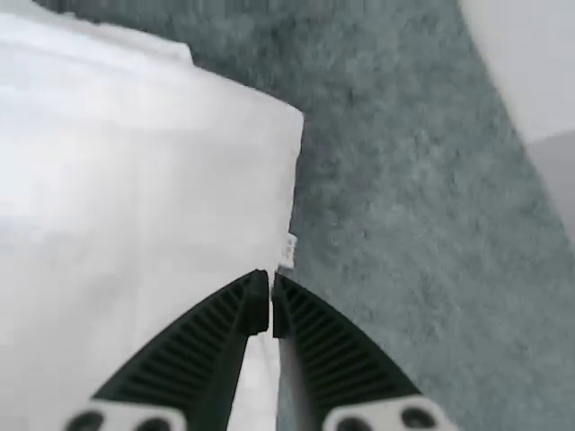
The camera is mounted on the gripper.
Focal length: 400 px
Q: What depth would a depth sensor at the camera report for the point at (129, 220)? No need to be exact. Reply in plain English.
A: The distance from the camera to the point at (129, 220) is 16 centimeters.
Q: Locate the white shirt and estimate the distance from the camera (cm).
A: (117, 180), 16 centimeters
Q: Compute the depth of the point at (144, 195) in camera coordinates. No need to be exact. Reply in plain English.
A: In this image, the depth of the point at (144, 195) is roughly 16 centimeters.
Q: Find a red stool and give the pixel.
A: I'd need a view that shows the red stool, and this one doesn't.
